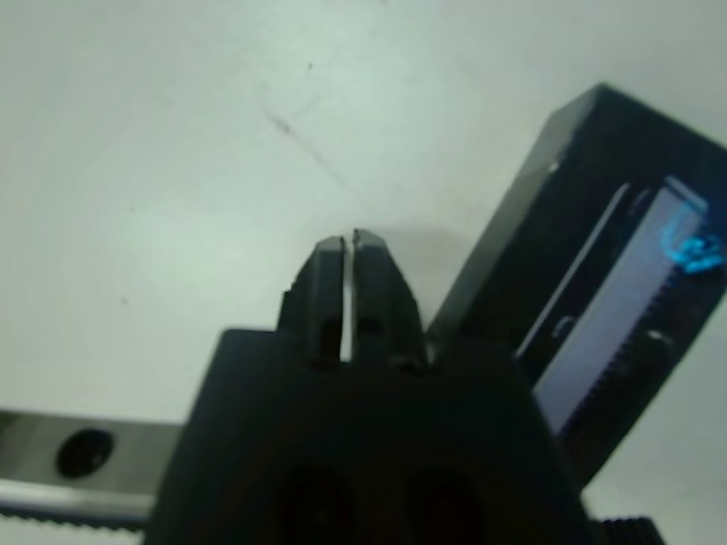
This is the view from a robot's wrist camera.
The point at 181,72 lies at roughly 4.5 inches from the camera.
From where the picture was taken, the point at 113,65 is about 4.6 inches away.
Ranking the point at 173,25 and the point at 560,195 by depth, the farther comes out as the point at 173,25.
